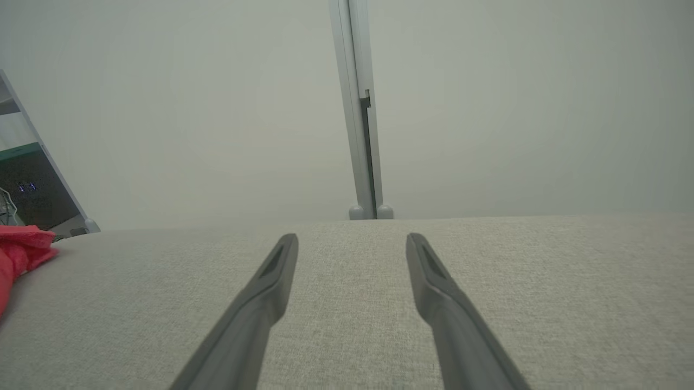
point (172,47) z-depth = 588 millimeters
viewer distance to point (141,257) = 326 millimeters
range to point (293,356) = 166 millimeters
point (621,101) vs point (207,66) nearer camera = Point (621,101)
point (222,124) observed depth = 654 millimeters
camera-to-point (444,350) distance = 68 millimeters
